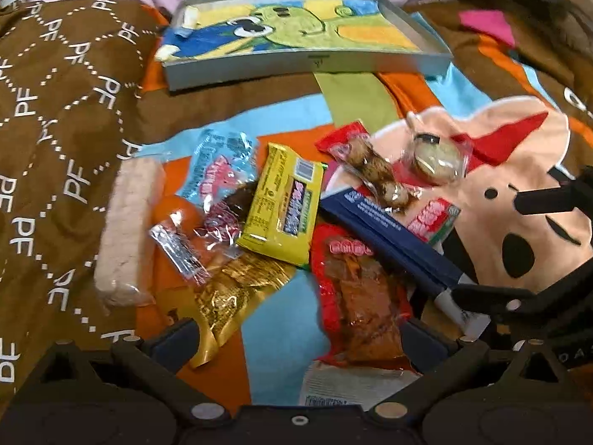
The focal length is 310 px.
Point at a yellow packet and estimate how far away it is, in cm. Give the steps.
Location: (285, 204)
Endpoints: (254, 194), (316, 214)
Span in pixels = √((316 - 254)² + (214 - 194)²) = 65 px
Real span ≈ 5.0 cm
Distance = focal length · real span / span in pixels = 310 · 5.0 / 65 = 23.8 cm
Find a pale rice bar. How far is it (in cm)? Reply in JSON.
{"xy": [129, 225], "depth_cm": 19.3}
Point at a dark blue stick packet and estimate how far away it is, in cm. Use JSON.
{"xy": [393, 238], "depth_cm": 22.9}
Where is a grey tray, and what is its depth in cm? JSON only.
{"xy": [309, 66], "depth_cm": 30.2}
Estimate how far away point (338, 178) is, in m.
0.28
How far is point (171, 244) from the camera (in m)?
0.20
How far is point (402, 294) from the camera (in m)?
0.21
